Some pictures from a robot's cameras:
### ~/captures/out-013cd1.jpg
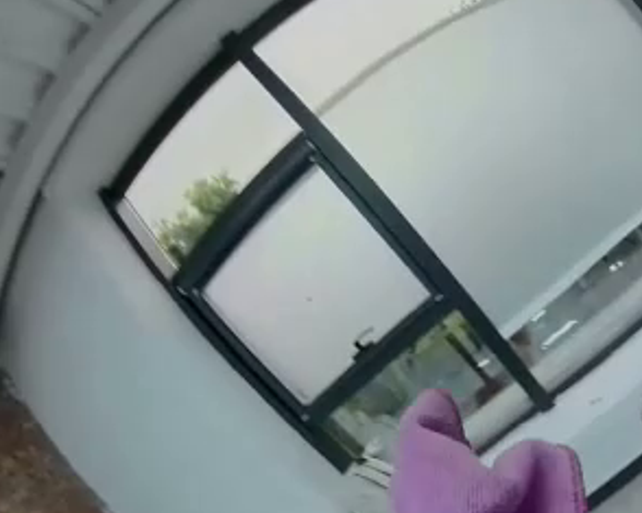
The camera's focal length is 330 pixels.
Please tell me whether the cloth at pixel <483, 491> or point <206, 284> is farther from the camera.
point <206, 284>
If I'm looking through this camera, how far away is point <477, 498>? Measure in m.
0.07m
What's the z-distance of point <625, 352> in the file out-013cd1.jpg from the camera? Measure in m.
0.93m
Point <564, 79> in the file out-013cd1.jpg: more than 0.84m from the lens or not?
yes
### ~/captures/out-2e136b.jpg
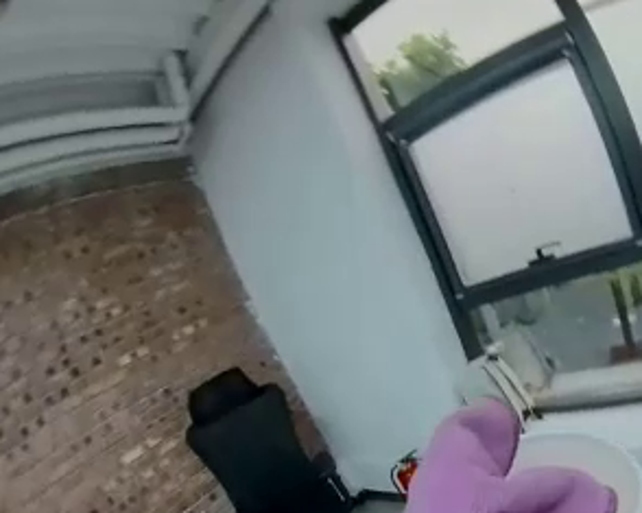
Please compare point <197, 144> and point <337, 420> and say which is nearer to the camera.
point <337, 420>
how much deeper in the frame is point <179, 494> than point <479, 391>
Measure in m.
0.28m
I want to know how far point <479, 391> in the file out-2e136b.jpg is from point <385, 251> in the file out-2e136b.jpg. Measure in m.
0.70m
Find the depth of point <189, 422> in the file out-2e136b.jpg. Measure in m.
1.64m
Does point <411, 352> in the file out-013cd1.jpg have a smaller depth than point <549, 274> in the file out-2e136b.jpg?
no
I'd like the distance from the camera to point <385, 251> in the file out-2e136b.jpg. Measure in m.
1.36m
